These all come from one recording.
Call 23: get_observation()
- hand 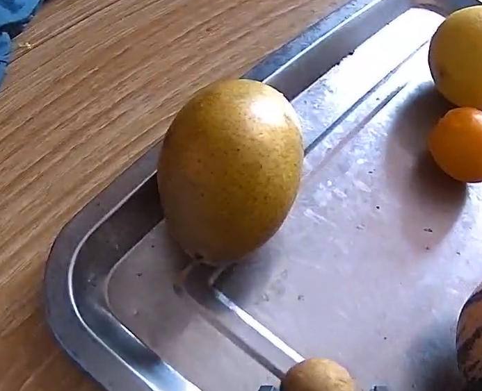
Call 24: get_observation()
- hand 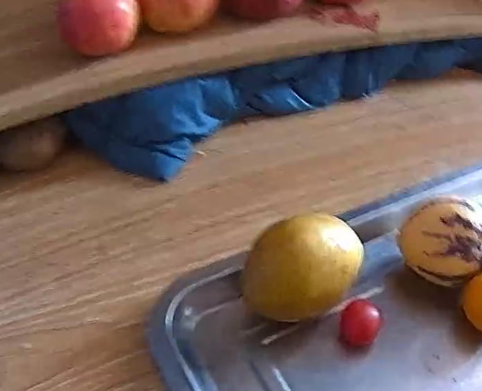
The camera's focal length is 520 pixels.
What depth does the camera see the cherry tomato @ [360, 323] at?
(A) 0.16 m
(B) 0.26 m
B
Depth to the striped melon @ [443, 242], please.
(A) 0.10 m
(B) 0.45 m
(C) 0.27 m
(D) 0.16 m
C
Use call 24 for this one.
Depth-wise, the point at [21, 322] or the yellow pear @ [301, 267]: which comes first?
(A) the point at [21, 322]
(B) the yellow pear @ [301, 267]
B
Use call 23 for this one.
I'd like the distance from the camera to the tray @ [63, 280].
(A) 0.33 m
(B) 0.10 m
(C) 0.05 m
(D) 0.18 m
D
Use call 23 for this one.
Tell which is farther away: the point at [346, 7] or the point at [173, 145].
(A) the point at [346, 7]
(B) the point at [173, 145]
A
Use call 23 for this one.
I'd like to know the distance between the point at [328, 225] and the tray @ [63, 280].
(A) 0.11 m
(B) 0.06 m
A
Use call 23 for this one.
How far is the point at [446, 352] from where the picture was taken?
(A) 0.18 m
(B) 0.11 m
A
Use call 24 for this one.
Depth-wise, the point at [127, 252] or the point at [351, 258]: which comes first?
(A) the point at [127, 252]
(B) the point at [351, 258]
B
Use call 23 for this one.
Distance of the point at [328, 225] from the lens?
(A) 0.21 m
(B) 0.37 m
A
